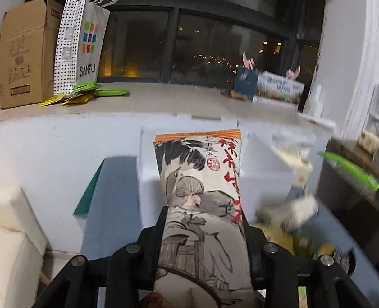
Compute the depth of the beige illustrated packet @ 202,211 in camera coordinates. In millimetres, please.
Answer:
about 97 mm
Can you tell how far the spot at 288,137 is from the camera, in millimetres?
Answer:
about 457 mm
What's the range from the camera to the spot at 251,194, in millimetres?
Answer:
about 317 mm
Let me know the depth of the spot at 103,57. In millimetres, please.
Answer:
about 851 mm
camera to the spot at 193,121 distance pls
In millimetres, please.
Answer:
about 521 mm
